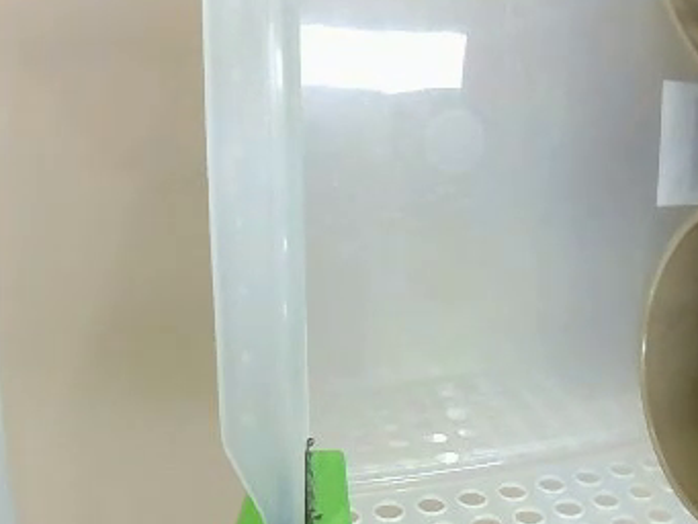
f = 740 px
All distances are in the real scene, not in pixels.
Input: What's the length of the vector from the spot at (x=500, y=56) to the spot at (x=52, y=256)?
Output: 18.5 cm
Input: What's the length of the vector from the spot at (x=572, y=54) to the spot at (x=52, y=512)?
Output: 28.0 cm
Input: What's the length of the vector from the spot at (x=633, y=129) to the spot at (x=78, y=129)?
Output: 19.7 cm
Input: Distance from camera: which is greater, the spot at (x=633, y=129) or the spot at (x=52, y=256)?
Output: the spot at (x=52, y=256)
